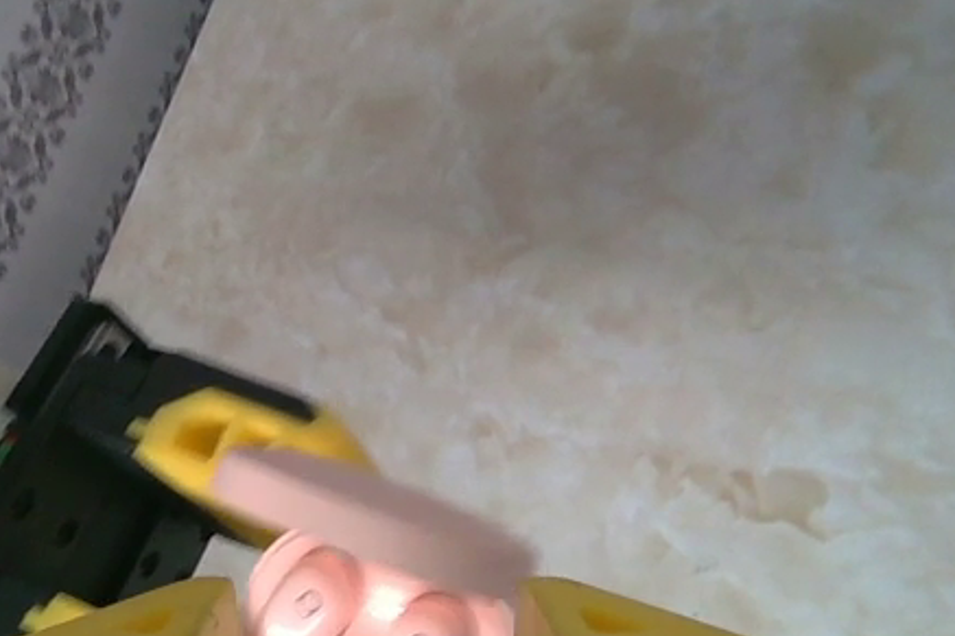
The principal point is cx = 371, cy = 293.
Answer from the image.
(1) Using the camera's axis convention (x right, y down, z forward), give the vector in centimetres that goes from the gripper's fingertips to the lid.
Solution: [0.0, -0.1, 3.7]
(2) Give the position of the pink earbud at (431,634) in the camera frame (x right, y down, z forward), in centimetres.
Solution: [1.0, 5.9, 14.9]
